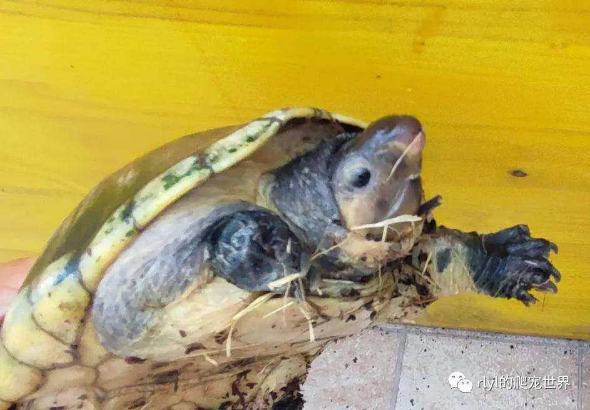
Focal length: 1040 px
Measured in 3D, the distance from the spot at x=121, y=257 to the hay piece at pixel x=388, y=222 is 85 millimetres.
The hay piece at pixel x=388, y=222 has a depth from the camera of 324 millimetres.
The picture puts the spot at x=400, y=95 at a depth of 445 millimetres.
Of the spot at x=130, y=74 and the spot at x=121, y=257, the lower depth value goes to the spot at x=121, y=257.
